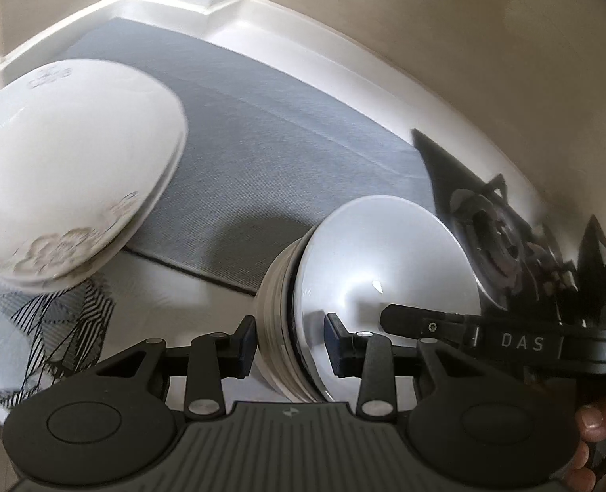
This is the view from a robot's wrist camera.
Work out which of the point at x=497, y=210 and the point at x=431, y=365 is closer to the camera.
The point at x=431, y=365 is in front.
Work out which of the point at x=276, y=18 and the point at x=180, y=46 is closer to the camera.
The point at x=180, y=46 is in front.
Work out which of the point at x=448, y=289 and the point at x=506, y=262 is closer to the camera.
The point at x=448, y=289 is in front.
